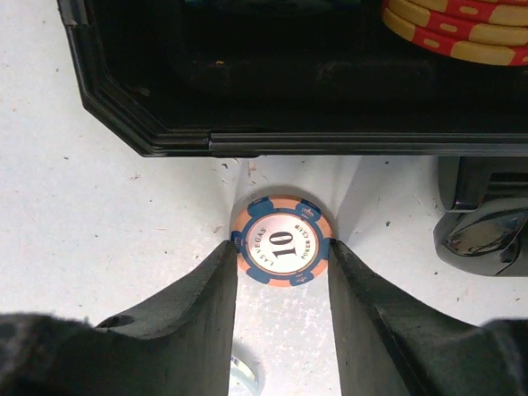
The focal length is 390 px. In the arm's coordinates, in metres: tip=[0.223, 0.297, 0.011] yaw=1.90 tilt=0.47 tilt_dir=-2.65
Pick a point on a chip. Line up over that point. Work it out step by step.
Chip: pixel (282, 228)
Going straight down, the gripper lands at: (283, 249)
Gap right in the picture ≈ 0.000 m
Gap up in the picture ≈ 0.009 m
Picture right, in the arm's axes = (cos(yaw), sin(yaw)) = (cos(1.90), sin(1.90)) = (-0.323, 0.946)
Picture up, in the arm's axes = (-sin(yaw), cos(yaw)) = (-0.946, -0.323)
Move = gap right × picture right + gap up × picture up = 0.000 × (-0.323, 0.946) + 0.009 × (-0.946, -0.323) = (-0.009, -0.003) m
Goal = tip + move = (0.223, 0.297) + (-0.009, -0.003) = (0.214, 0.294) m
Length of the move = √((-0.009)² + (-0.003)²) = 0.009 m
Lined up already (within 0.02 m)? 0.009 < 0.02, so yes
